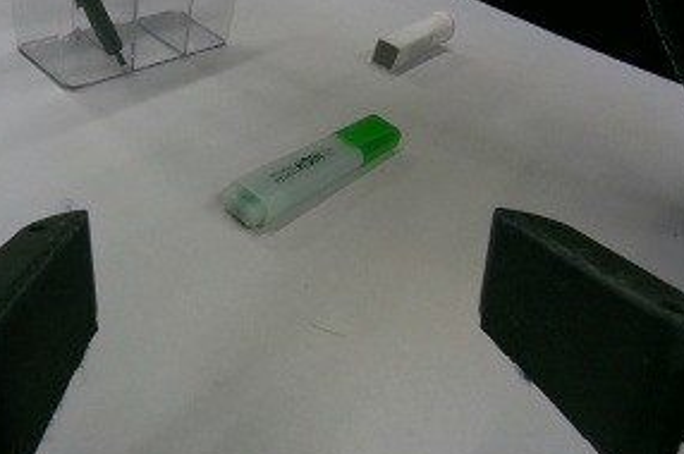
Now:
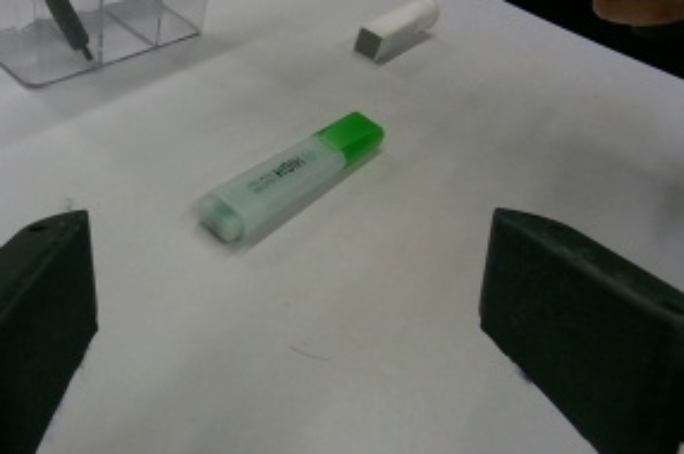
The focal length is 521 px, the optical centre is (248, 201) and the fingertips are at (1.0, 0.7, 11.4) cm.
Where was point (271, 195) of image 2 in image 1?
[293, 185]
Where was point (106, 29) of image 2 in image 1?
[138, 39]
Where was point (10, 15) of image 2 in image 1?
[52, 25]
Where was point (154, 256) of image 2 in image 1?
[180, 239]
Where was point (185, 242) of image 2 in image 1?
[210, 226]
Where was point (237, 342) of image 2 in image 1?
[259, 317]
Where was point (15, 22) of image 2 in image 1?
[57, 31]
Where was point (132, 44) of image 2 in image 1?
[162, 52]
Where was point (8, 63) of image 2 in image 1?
[48, 67]
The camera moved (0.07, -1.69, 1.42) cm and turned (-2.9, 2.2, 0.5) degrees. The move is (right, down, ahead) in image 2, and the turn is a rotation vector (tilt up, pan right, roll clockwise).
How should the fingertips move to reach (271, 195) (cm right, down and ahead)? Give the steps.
Same point in image 1: (293, 185)
Lens distortion: small
With the camera's turn undone = (293, 185) rotated by (2.9, -2.2, -0.5) degrees = (273, 158)
Disparity in y = 158 − 195 = -37 px
Pixels from centre = 158 − 201 = -43 px
Depth = (focal length × move down − pixels from centre × move ahead) / disparity = (521 × (-1.69) − (-43) × 1.42) / (-37) = (-880.49 − (-61.06)) / (-37) = -819.43 / (-37) = 22.1 cm
Right of the camera = (x − centre x) × depth / focal length = (271 − 248) × 22.1 / 521 = 1.0 cm
Down from the camera = (y − centre y) × depth / focal length = (195 − 201) × 22.1 / 521 = -0.3 cm
From the fingertips = (right, down, depth) − fingertips = (1.0, -0.3, 22.1) − (1.0, 0.7, 11.4) = (0.0, -1.0, 10.7) cm
Between the fingers? no
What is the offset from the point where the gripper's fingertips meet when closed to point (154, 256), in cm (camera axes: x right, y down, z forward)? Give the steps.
Same point in image 1: (180, 239)
Lens distortion: small
With the camera's turn undone = (180, 239) rotated by (2.9, -2.2, -0.5) degrees = (160, 213)
Disparity in y = 213 − 256 = -43 px
Pixels from centre = 213 − 201 = 12 px
Depth = (focal length × move down − pixels from centre × move ahead) / disparity = (521 × (-1.69) − 12 × 1.42) / (-43) = (-880.49 − 17.04) / (-43) = -897.53 / (-43) = 20.9 cm
Right of the camera = (x − centre x) × depth / focal length = (154 − 248) × 20.9 / 521 = -3.8 cm
Down from the camera = (y − centre y) × depth / focal length = (256 − 201) × 20.9 / 521 = 2.2 cm
From the fingertips = (right, down, depth) − fingertips = (-3.8, 2.2, 20.9) − (1.0, 0.7, 11.4) = (-4.8, 1.5, 9.5) cm
Between the fingers? no
